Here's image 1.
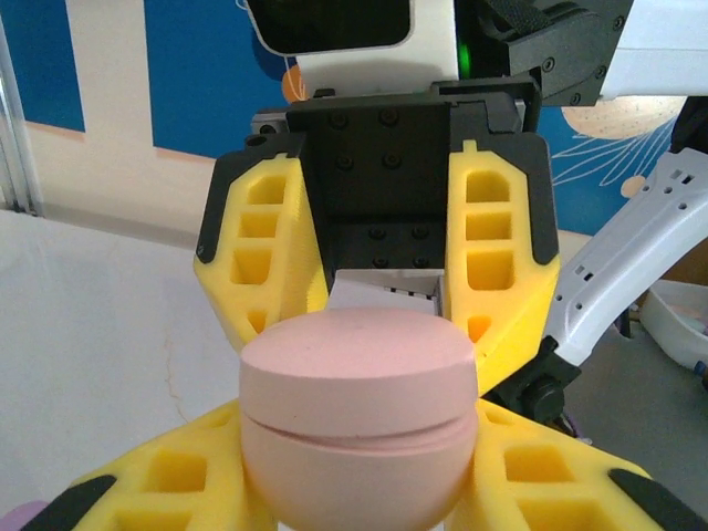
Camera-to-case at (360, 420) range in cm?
5.9 centimeters
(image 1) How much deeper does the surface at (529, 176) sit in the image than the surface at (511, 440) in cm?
3.8 centimeters
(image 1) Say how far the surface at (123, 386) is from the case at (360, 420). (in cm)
47.0 centimeters
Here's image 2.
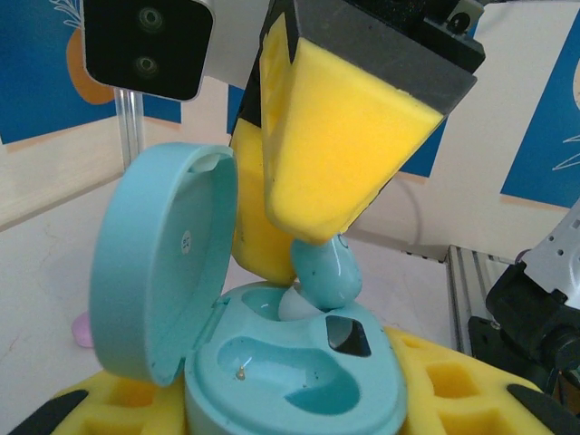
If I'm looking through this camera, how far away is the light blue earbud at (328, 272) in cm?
7.8 centimeters
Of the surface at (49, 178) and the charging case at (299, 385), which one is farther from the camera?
the surface at (49, 178)
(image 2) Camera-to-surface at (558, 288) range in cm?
32.6 centimeters
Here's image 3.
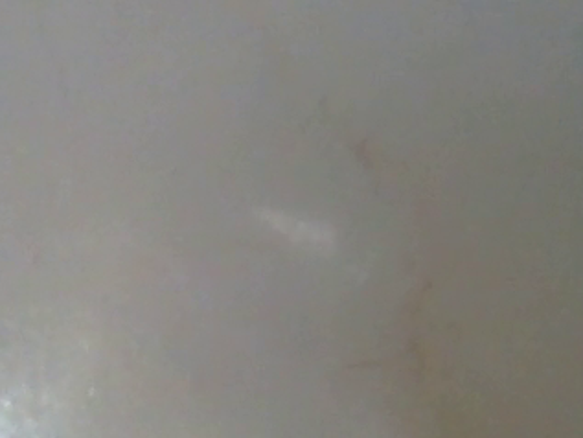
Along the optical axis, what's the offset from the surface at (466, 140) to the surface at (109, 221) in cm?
3.4 centimeters
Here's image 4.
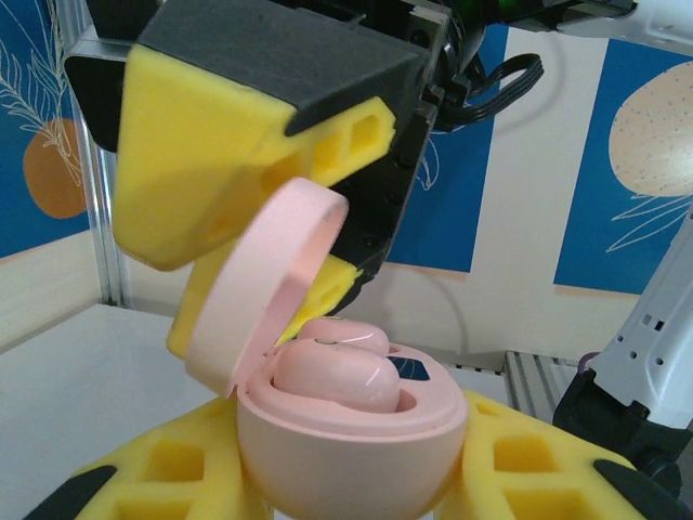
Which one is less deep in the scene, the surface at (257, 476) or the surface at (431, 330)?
the surface at (257, 476)
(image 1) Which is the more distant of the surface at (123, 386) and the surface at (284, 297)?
the surface at (123, 386)
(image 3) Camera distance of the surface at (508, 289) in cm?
8.4 centimeters
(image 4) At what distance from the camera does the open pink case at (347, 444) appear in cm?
5.6 centimeters
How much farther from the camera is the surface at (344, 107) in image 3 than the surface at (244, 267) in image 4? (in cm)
3.0 centimeters
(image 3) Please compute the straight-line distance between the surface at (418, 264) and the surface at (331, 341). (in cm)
1.8 centimeters
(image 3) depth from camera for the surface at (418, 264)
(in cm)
8.9 centimeters
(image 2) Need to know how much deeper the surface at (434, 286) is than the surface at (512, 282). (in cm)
20.8 centimeters
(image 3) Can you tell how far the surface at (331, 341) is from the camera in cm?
10.0 centimeters
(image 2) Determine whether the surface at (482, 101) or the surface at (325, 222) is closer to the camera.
the surface at (325, 222)
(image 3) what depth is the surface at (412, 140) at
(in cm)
8.5 centimeters
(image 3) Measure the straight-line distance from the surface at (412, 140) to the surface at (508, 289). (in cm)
2.0 centimeters
